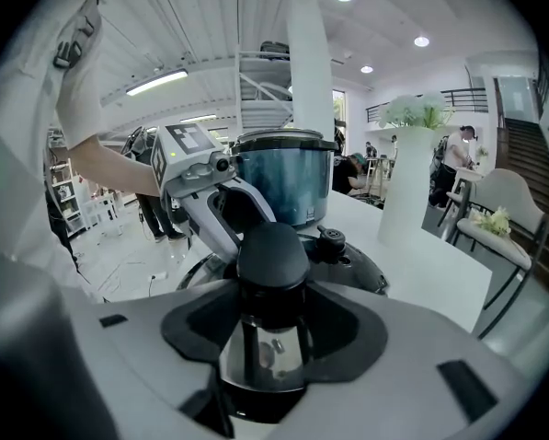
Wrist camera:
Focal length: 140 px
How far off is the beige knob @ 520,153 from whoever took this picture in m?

Not visible

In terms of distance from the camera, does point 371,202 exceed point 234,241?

Yes

